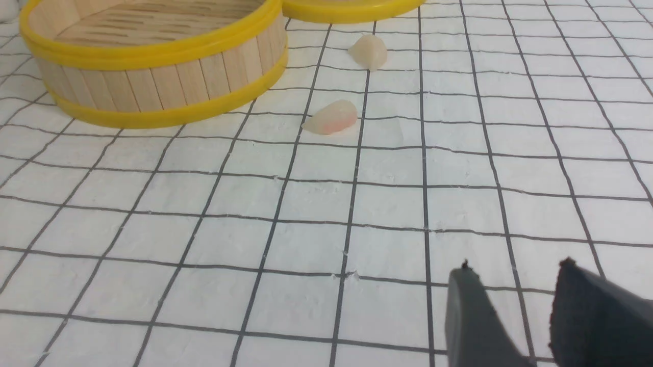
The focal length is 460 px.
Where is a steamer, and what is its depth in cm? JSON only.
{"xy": [152, 86], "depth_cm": 35.9}
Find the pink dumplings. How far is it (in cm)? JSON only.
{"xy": [331, 118], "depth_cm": 37.5}
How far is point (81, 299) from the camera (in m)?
0.26
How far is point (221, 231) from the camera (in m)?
0.29
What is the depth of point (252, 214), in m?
0.30
